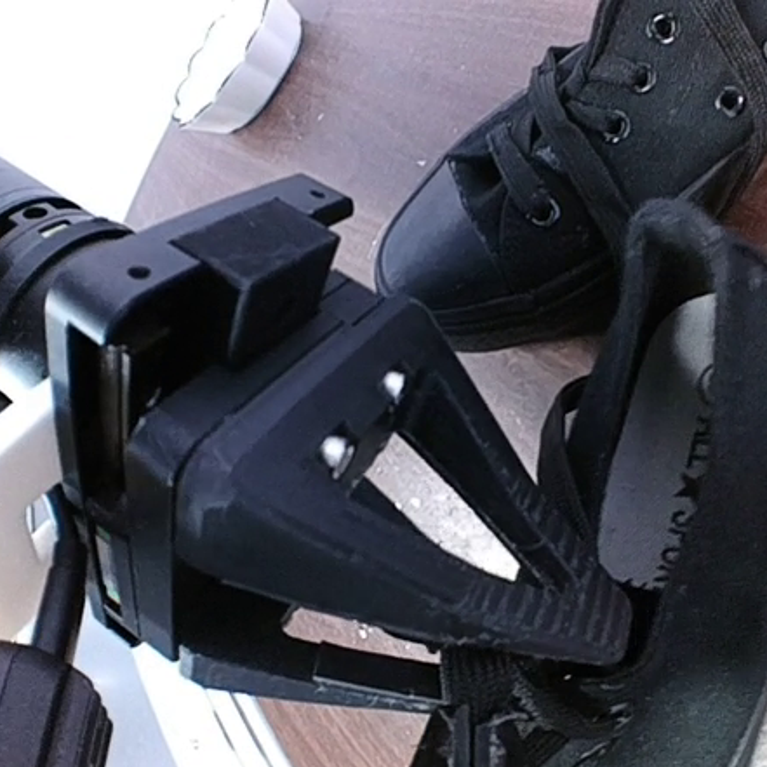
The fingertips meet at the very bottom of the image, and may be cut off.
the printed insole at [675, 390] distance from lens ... 0.117 meters
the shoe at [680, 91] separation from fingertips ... 0.159 meters
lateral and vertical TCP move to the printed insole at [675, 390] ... Right: 0.042 meters, then up: 0.044 meters
